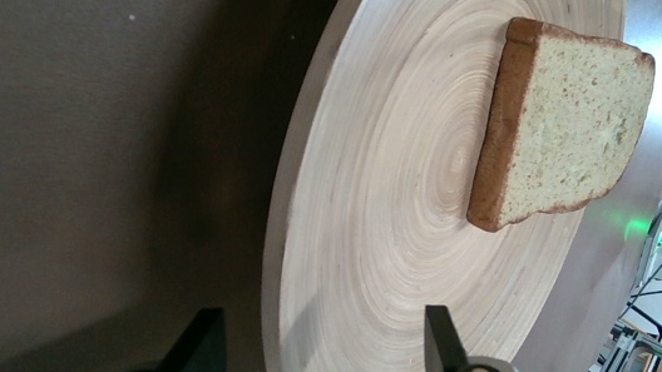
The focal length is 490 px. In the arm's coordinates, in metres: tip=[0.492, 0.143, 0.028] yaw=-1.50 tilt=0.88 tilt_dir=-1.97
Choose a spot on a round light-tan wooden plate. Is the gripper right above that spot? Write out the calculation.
Round light-tan wooden plate: at (378, 189)
Going straight down, the gripper lands at: (321, 324)
Gap right in the image ≈ 0.049 m
Gap up in the image ≈ 0.025 m
Image right, in the arm's axes = (cos(yaw), sin(yaw)) = (cos(-1.50), sin(-1.50)) = (0.071, -0.997)
Image up, in the arm's axes = (-sin(yaw), cos(yaw)) = (0.997, 0.071)
Move = gap right × image right + gap up × image up = 0.049 × (0.071, -0.997) + 0.025 × (0.997, 0.071) = (0.028, -0.047) m
New position = tip + move = (0.492, 0.143) + (0.028, -0.047) = (0.520, 0.096) m
Distance to move = √(0.028² + (-0.047)²) = 0.055 m
Lined up (within 0.02 m)? 0.055 ≥ 0.02, so no
